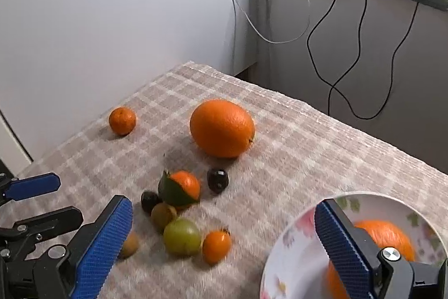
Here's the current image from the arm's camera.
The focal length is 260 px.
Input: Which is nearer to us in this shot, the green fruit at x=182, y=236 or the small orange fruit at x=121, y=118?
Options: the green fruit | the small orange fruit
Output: the green fruit
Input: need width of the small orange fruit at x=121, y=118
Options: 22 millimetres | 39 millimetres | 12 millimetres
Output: 39 millimetres
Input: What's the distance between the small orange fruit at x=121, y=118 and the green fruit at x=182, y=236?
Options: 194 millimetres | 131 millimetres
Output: 194 millimetres
